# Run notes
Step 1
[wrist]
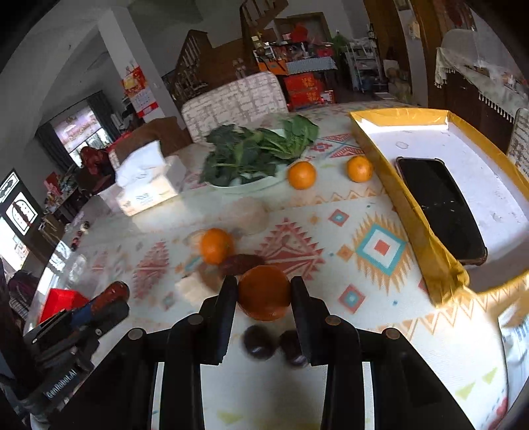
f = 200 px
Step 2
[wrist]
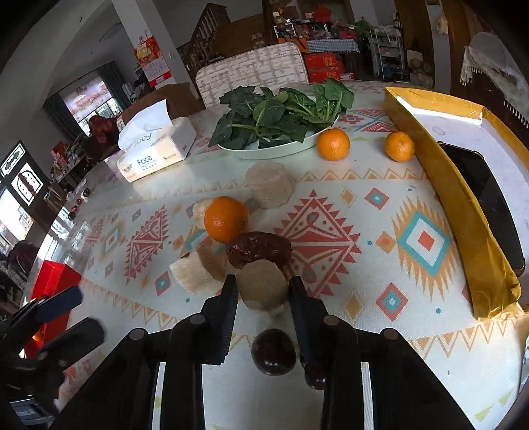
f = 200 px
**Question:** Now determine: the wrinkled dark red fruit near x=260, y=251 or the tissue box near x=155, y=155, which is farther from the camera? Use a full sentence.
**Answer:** Between the wrinkled dark red fruit near x=260, y=251 and the tissue box near x=155, y=155, the one lying at greater depth is the tissue box.

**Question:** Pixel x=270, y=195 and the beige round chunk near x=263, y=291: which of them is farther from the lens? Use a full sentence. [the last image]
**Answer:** Of pixel x=270, y=195 and the beige round chunk near x=263, y=291, the one sitting further away is pixel x=270, y=195.

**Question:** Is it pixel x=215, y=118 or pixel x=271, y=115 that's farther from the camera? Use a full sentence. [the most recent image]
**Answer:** Of pixel x=215, y=118 and pixel x=271, y=115, the camera is farther from pixel x=215, y=118.

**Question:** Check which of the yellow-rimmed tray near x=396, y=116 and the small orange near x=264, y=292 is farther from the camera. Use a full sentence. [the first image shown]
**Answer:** As for the yellow-rimmed tray near x=396, y=116 and the small orange near x=264, y=292, the farther away is the yellow-rimmed tray.

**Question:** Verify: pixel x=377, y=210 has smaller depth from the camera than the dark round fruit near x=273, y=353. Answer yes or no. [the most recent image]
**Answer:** No

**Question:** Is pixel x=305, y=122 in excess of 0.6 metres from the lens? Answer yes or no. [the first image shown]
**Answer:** No

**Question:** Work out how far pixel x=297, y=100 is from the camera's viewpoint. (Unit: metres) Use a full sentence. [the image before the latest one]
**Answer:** In camera coordinates, pixel x=297, y=100 has a depth of 1.778 metres.

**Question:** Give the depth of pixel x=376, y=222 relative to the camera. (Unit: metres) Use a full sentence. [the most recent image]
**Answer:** The scene depth at pixel x=376, y=222 is 0.139 metres.

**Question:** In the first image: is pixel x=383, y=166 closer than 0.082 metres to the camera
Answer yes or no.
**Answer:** No

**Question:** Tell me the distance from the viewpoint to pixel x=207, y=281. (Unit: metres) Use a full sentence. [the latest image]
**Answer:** From where the picture was taken, pixel x=207, y=281 is about 0.130 metres away.

